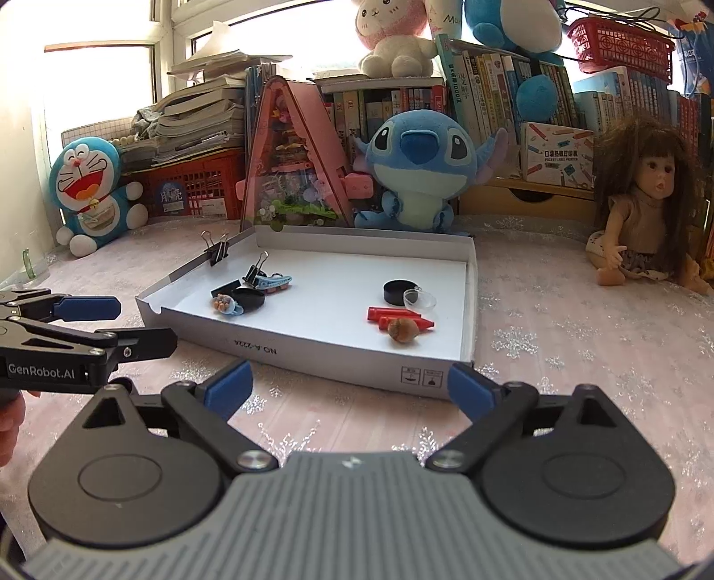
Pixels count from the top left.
the brown nut how wide A grasp on the brown nut requires a jaw opening of about 0.023 m.
Camera distance of the black cap? In camera coordinates, the black cap has a depth of 0.315 m.
